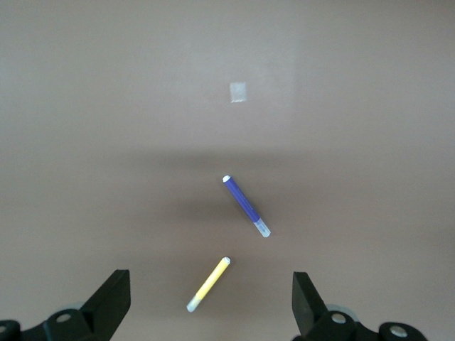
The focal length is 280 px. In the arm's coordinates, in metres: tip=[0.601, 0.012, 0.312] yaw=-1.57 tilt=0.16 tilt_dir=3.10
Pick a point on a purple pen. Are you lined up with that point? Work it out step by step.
Purple pen: at (228, 180)
Spot straight below the gripper: (224, 164)
Gap right in the image: about 0.007 m
Gap up in the image: about -0.028 m
Image right, in the arm's axes = (cos(yaw), sin(yaw)) = (cos(-1.57), sin(-1.57)) = (0.001, -1.000)
Image up, in the arm's axes = (-sin(yaw), cos(yaw)) = (1.000, 0.001)
Move = gap right * image right + gap up * image up = 0.007 * (0.001, -1.000) + (-0.028) * (1.000, 0.001) = (-0.028, -0.007) m
Goal = tip + move = (0.601, 0.012) + (-0.028, -0.007) = (0.573, 0.005) m
Length of the move = sqrt((-0.028)^2 + (-0.007)^2) = 0.029 m
Lined up (within 0.02 m)? 0.029 >= 0.02, so no
